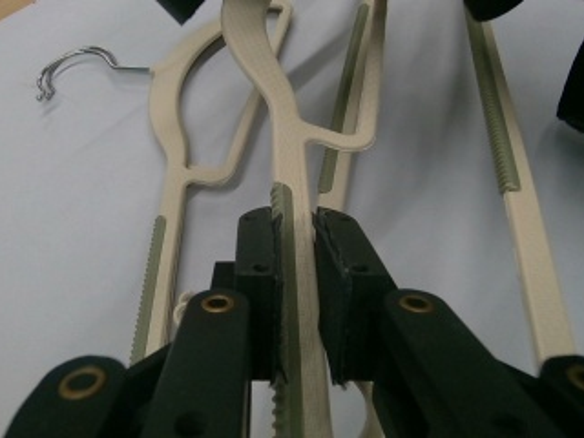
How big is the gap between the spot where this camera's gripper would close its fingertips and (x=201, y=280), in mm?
76

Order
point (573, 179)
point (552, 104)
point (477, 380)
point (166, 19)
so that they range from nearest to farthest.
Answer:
point (477, 380)
point (573, 179)
point (552, 104)
point (166, 19)

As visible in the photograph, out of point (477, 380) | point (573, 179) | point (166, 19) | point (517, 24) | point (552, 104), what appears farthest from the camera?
point (166, 19)

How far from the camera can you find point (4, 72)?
26.0cm

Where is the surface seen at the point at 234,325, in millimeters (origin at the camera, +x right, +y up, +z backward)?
(-10, -18, -65)

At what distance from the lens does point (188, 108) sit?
0.231m

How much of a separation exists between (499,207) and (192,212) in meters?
0.143

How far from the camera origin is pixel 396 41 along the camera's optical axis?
0.820 ft

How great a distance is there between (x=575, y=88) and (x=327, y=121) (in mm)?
108

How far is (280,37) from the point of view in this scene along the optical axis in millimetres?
254

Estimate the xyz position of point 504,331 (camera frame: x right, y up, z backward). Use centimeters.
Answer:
(8.1, -4.3, -16.0)

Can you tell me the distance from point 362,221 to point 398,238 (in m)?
0.018

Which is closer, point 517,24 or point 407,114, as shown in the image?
point 407,114

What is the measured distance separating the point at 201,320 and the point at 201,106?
0.189m

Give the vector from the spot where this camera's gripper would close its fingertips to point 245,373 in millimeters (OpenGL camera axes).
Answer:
(-5, -14, 58)

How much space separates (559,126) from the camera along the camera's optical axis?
210mm

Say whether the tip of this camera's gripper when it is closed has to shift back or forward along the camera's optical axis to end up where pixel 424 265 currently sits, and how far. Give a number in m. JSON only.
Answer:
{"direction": "forward", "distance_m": 0.061}

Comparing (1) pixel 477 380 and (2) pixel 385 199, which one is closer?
(1) pixel 477 380

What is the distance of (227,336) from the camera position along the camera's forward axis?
2.45 inches

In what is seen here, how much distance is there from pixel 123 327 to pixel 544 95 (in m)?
0.241

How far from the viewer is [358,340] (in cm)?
7.7

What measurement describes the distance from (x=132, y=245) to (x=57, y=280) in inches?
1.52

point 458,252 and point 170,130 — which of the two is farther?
point 170,130

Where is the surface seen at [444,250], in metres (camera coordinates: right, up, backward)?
(0.065, -0.014, -0.178)

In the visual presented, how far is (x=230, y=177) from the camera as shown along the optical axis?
0.669 ft

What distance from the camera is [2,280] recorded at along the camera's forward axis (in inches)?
7.08

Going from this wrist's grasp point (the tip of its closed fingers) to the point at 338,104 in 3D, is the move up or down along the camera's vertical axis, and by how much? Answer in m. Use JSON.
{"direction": "up", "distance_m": 0.070}
